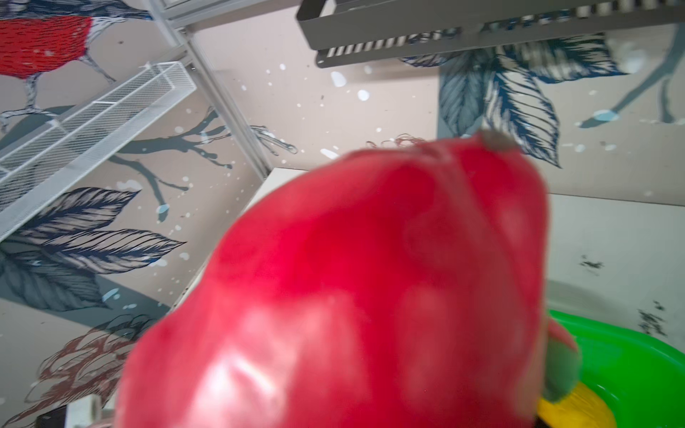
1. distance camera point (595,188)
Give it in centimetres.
Close to 46.0 centimetres.
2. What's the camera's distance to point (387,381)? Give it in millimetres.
I'd say 67 millimetres.
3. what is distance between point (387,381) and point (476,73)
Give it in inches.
Roughly 19.1 inches in a straight line.
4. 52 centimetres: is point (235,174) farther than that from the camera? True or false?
True
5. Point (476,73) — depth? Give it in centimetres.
Somewhere near 41.0 centimetres.
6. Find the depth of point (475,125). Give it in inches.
18.6 inches from the camera.
